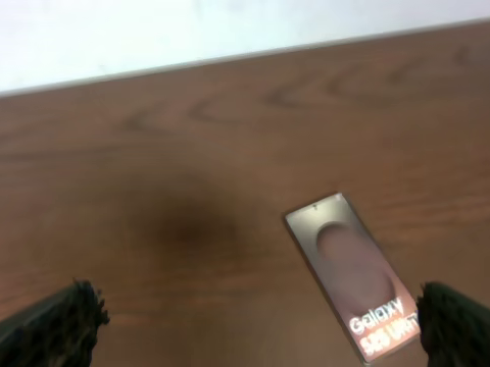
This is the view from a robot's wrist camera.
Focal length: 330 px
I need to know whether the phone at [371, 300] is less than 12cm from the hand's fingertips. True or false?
False.

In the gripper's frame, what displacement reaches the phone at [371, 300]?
Right by 11.5cm, down by 17.3cm, forward by 17.1cm.

